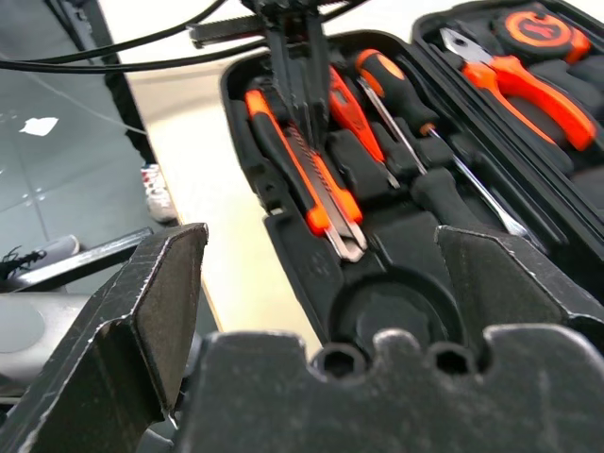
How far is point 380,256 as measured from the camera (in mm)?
184

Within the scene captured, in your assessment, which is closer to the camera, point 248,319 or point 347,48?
point 248,319

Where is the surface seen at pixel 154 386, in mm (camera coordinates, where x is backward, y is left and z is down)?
(-65, 25, 28)

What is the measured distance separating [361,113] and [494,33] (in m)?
0.137

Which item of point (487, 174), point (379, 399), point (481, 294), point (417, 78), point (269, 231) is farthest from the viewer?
point (417, 78)

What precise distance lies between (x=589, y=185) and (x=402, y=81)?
125 millimetres

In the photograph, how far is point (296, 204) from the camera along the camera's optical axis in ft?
0.668

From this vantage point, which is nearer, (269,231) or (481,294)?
(481,294)

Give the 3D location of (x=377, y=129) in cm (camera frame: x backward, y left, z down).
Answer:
(-23.6, -4.9, -5.8)

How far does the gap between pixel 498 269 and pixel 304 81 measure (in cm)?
16.5

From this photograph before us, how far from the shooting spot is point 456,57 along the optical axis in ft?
0.872

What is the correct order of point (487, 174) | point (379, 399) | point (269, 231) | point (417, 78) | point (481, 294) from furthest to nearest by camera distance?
point (417, 78) > point (487, 174) > point (269, 231) > point (481, 294) > point (379, 399)

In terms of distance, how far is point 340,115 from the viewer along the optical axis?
0.785ft

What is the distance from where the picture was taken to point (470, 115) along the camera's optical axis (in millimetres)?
227

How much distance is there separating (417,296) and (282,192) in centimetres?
8.4

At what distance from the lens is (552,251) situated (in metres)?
0.187

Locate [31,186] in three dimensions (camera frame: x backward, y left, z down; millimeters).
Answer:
(-1187, 852, -116)

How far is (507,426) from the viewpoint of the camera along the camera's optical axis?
0.041 metres

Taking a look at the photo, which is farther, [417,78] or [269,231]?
[417,78]

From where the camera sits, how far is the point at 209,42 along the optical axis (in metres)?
0.242

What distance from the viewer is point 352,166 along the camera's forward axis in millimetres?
212

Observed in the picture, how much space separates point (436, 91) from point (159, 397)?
0.800ft

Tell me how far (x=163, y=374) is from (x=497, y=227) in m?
0.180
